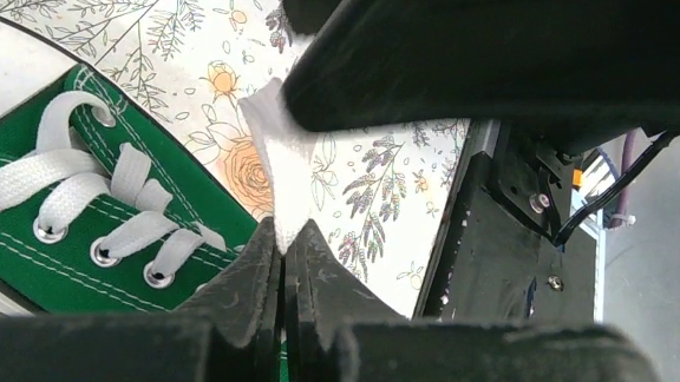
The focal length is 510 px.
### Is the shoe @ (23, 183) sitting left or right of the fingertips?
left

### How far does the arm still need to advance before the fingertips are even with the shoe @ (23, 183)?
8 millimeters

